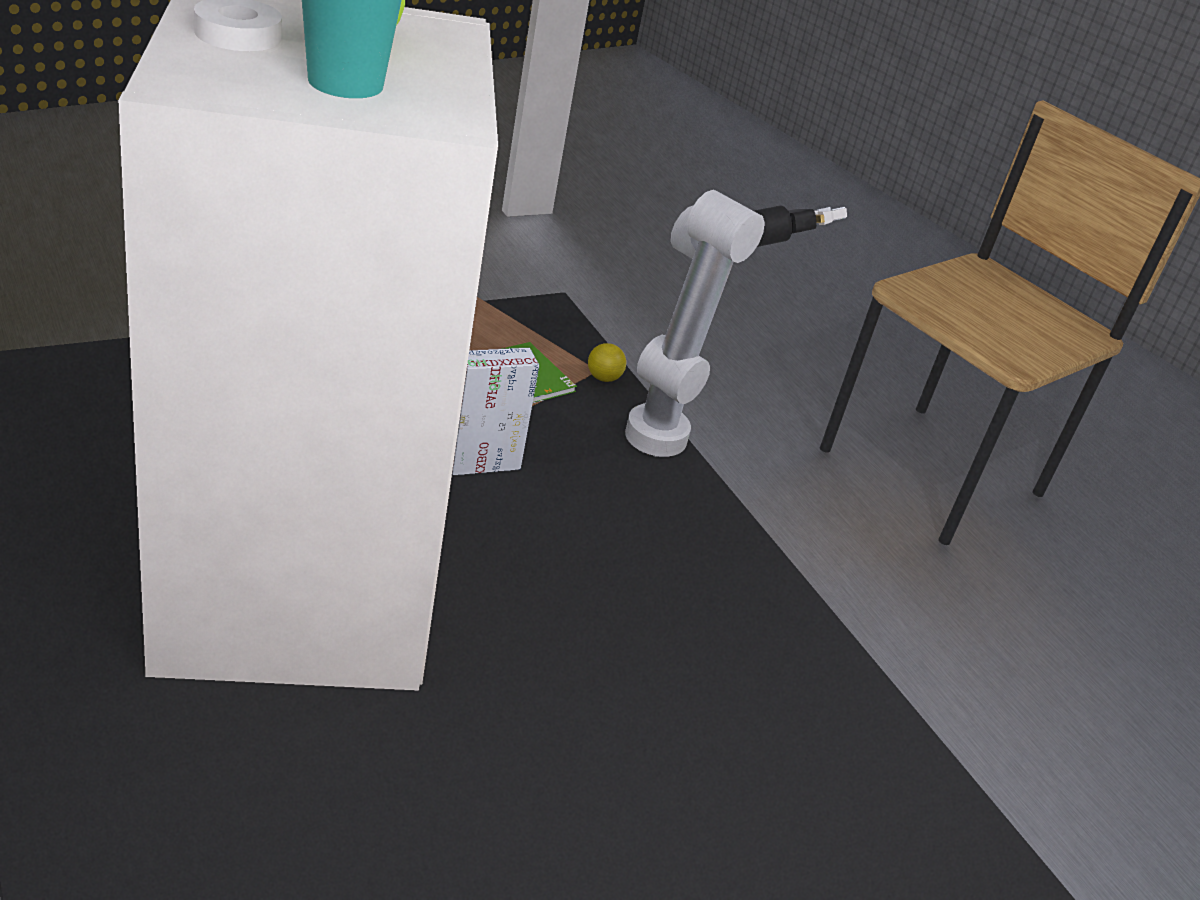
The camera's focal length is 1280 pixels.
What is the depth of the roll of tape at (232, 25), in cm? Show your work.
Physical size ≈ 7.0 cm
Opposite edges: (194, 25), (281, 25)
Size in the image = 281 − 194 = 87 px
Depth = focal length × physical size / size in the image = 1280 × 7.0 / 87 = 103.0 cm
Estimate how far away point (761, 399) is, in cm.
326.2
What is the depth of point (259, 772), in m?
1.241
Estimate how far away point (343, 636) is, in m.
1.299
